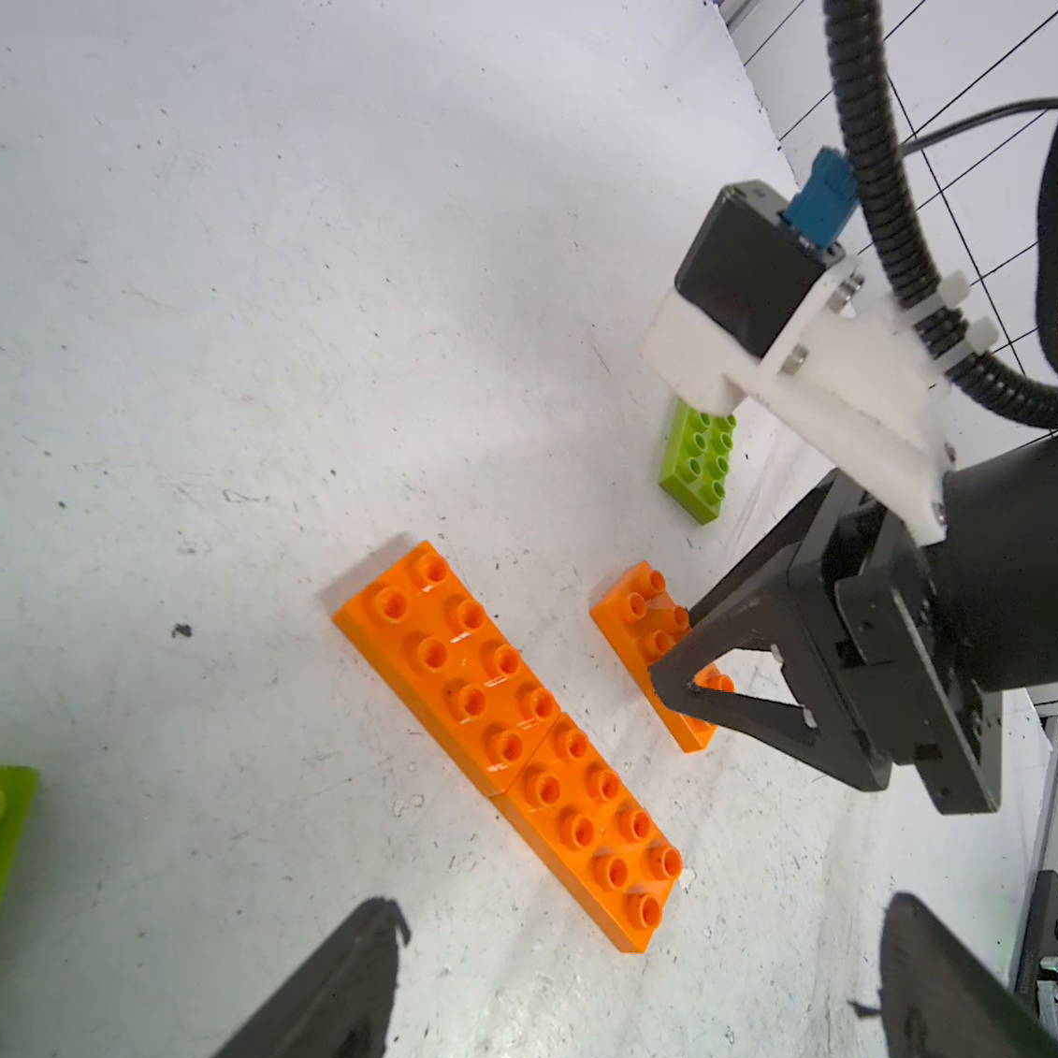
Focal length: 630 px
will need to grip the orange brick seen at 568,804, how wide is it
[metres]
Roughly 0.032 m.
